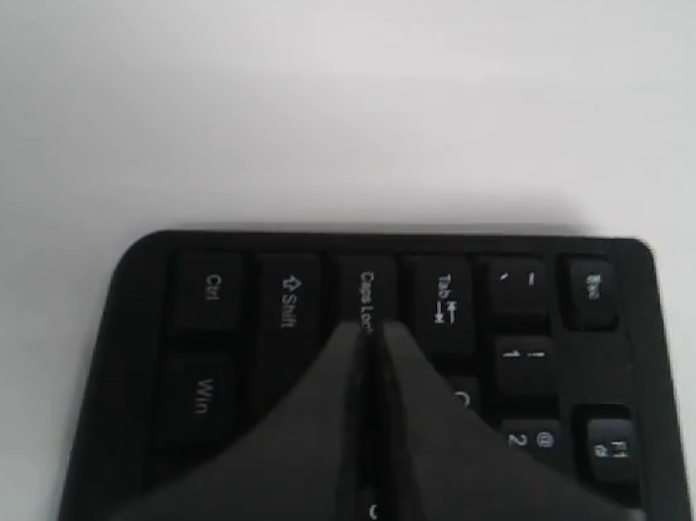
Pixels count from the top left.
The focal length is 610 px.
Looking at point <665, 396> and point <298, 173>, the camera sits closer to point <665, 396>.
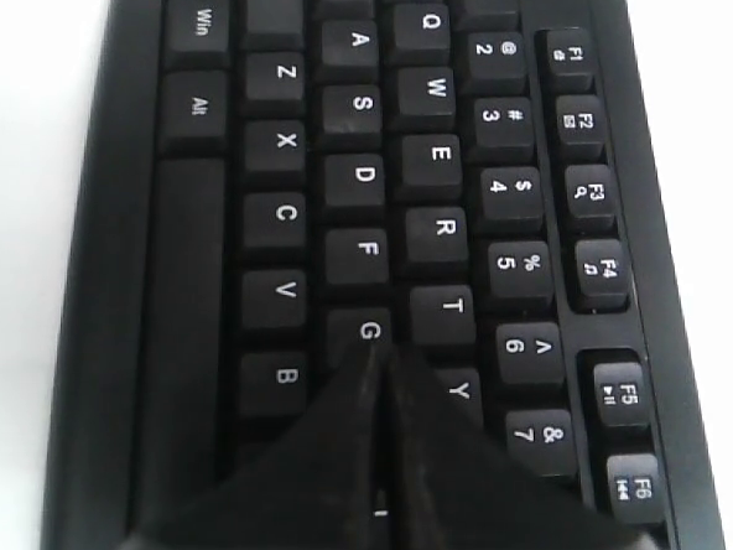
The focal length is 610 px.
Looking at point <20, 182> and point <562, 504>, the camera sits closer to point <562, 504>.
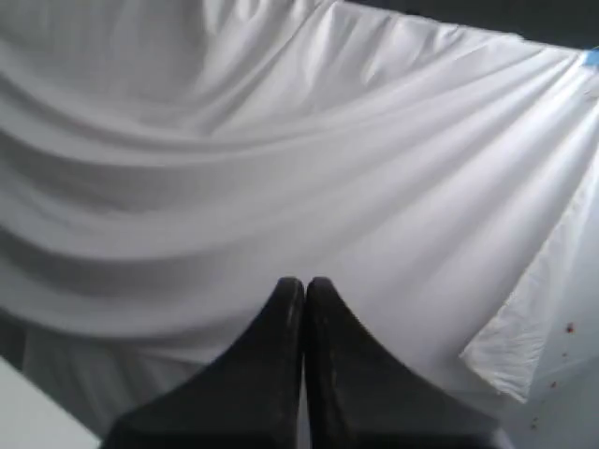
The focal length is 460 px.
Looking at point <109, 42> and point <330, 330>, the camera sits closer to point <330, 330>.
